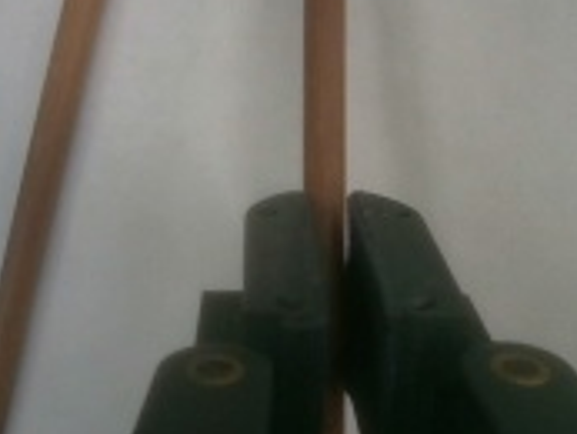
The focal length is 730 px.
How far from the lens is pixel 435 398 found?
0.07 metres

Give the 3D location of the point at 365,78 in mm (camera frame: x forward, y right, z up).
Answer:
(143, 15, 27)

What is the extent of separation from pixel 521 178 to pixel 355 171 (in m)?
0.03

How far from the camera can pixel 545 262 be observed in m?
0.14

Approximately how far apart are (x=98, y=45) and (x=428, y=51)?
0.07 metres

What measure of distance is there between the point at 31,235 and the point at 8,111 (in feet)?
0.08

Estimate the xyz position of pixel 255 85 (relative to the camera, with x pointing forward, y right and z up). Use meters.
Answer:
(0.144, -0.007, 0.026)

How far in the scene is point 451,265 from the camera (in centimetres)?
14.1

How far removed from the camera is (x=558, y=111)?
142 millimetres

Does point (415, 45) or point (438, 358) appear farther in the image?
point (415, 45)

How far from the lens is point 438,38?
0.14m

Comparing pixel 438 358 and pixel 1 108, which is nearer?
pixel 438 358

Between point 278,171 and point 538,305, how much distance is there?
56 millimetres

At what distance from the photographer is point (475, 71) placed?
0.470ft

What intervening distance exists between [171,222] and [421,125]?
0.05m

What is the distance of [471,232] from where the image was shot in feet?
0.46

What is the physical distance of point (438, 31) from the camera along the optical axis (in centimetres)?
14.4

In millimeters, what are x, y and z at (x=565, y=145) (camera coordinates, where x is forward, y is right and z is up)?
(142, 53, 14)

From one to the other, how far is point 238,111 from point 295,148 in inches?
0.53

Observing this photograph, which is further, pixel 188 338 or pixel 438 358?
pixel 188 338

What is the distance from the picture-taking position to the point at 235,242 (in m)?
0.14
